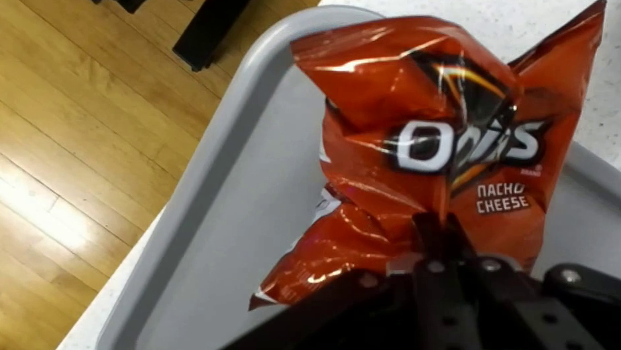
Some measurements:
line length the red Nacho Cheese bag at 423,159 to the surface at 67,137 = 49.6in
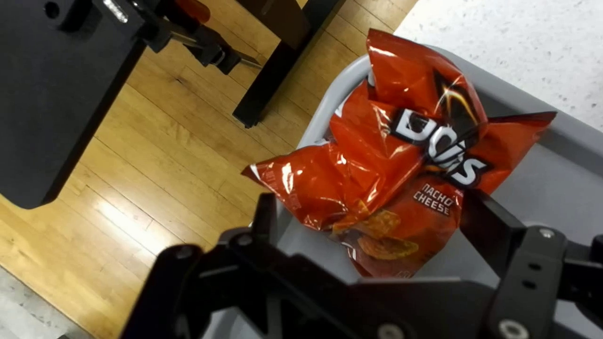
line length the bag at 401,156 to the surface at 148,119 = 46.7in
